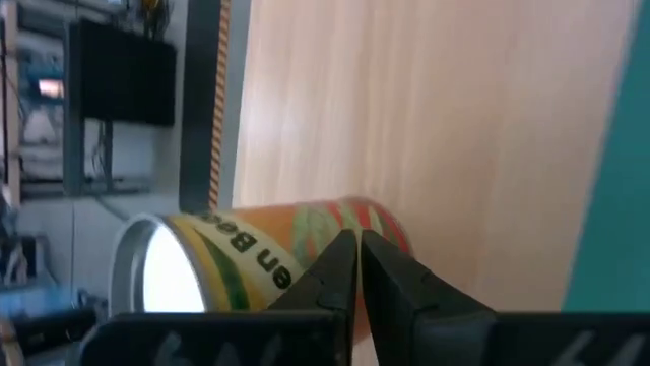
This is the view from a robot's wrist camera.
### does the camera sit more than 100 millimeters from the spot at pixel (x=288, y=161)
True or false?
true

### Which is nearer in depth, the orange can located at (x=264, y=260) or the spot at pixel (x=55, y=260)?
the orange can located at (x=264, y=260)

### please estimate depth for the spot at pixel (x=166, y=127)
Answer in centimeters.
237.6 centimeters

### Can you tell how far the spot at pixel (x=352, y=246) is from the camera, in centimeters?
9.1 centimeters

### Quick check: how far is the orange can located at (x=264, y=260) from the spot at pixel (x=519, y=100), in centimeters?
10.6 centimeters

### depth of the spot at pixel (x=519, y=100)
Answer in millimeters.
119 millimeters

